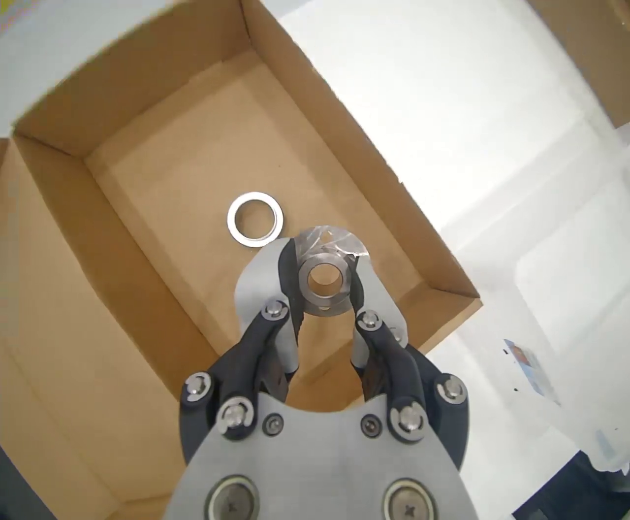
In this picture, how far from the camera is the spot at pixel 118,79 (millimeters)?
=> 175
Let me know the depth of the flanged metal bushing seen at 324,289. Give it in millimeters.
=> 142
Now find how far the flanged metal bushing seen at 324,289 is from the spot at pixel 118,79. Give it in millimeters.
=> 234
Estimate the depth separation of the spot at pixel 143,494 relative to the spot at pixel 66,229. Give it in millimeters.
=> 51
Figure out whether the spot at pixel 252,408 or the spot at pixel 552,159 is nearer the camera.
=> spot at pixel 252,408
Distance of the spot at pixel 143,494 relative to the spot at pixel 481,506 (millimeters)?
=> 365
